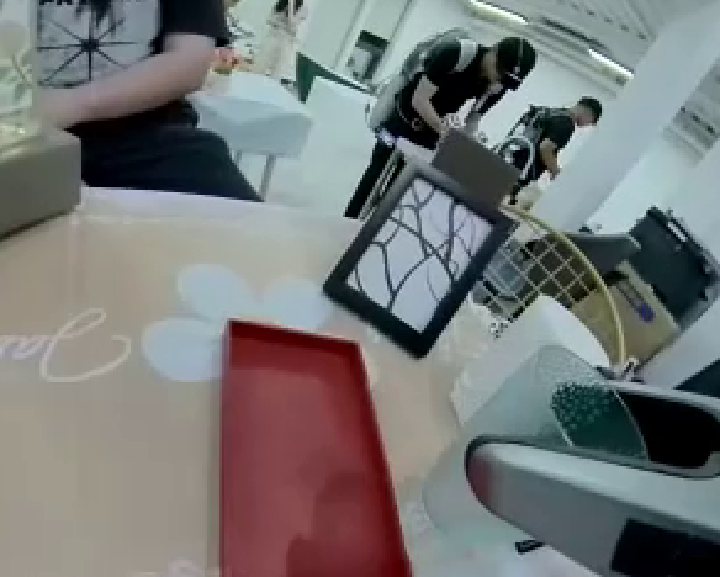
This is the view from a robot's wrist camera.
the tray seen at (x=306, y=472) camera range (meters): 0.195
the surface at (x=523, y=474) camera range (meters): 0.110
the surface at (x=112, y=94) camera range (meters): 0.551
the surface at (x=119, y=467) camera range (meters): 0.143
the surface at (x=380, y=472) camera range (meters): 0.215
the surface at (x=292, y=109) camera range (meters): 1.748
